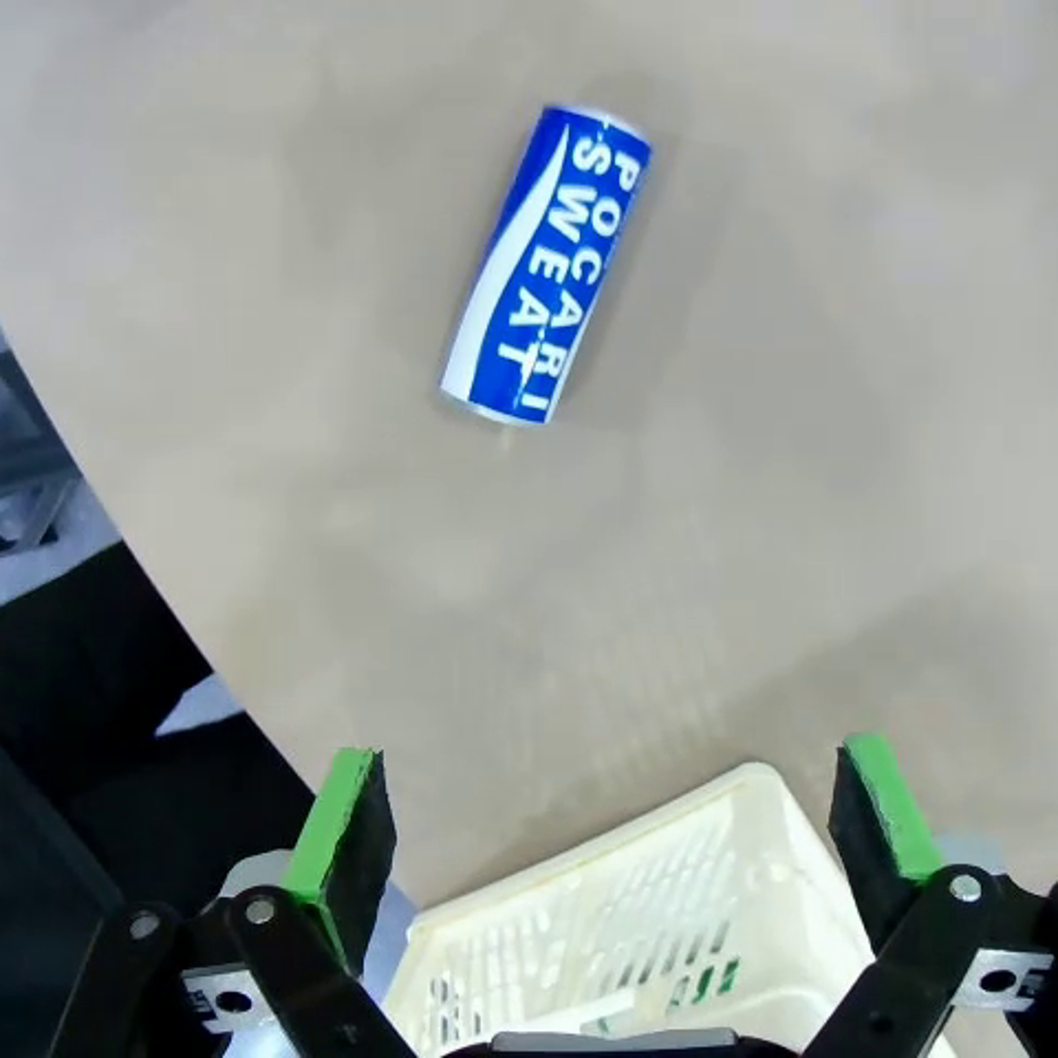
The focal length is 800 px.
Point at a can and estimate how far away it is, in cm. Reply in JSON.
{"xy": [545, 327], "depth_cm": 31.6}
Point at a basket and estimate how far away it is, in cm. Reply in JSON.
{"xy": [638, 926], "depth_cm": 33.5}
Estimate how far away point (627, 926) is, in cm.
34.0
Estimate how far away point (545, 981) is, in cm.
33.0
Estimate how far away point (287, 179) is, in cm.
34.8
